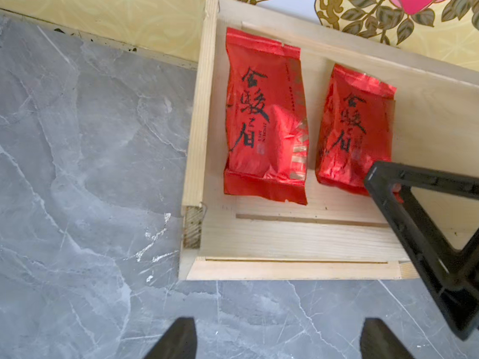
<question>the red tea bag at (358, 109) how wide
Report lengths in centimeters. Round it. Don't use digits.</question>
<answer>Five centimetres.</answer>
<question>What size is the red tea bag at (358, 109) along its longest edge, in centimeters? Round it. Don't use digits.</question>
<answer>Nine centimetres.</answer>
